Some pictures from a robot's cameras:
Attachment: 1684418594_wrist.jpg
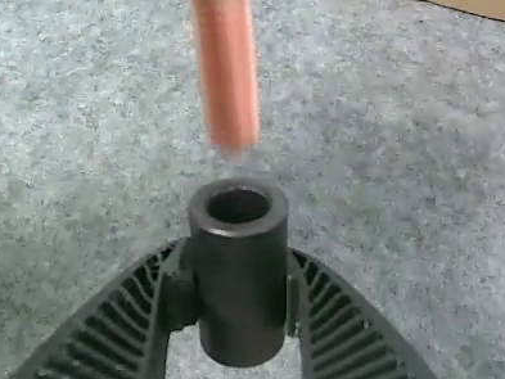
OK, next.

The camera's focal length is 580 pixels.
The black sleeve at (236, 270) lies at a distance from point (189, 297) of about 1.4 cm.
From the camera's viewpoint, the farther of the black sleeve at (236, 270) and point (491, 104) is point (491, 104).
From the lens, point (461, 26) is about 28.5 cm away.
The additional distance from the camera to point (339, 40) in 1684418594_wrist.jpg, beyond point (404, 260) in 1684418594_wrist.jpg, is 4.4 cm.
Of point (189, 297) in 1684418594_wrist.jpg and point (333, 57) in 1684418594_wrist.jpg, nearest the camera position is point (189, 297) in 1684418594_wrist.jpg.
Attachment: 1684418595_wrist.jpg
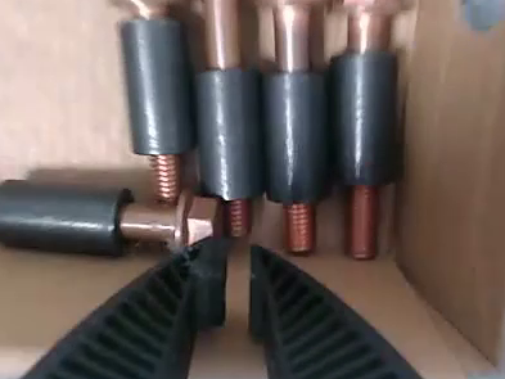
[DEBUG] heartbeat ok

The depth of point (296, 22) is 16.2 cm.
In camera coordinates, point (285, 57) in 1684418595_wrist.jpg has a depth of 16.4 cm.
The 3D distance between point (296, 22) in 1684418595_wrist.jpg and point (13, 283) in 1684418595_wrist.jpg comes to 10.1 cm.
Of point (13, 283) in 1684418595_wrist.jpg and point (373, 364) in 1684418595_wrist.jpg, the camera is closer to point (373, 364) in 1684418595_wrist.jpg.
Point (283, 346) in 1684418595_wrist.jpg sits 10.1 cm from the camera.
